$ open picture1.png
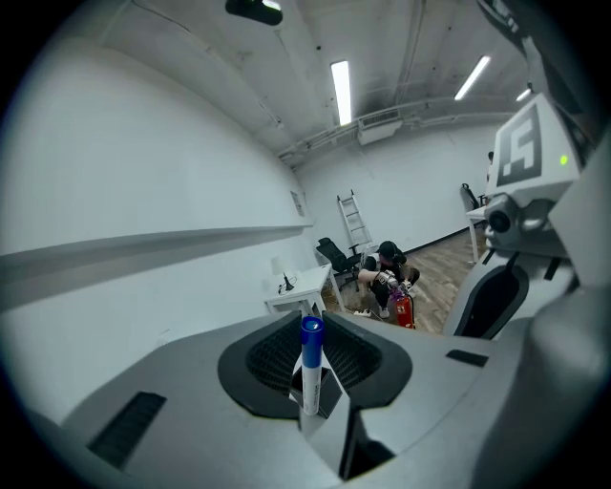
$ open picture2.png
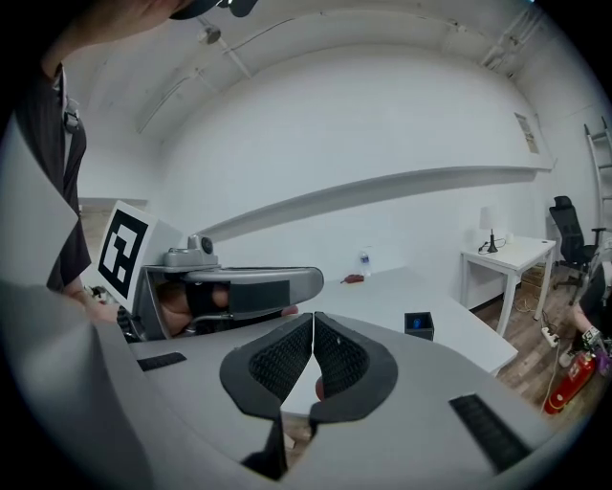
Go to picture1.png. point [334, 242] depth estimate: 3.4 m
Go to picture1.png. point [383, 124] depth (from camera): 2.2 m
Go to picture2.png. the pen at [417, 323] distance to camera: 0.3 m
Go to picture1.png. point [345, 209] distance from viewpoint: 3.2 m
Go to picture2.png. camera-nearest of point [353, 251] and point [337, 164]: point [337, 164]
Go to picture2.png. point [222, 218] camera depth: 1.1 m
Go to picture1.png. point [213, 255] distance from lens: 0.9 m
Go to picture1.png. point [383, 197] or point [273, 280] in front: point [273, 280]
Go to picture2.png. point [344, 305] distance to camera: 0.7 m
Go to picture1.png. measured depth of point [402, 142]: 2.7 m
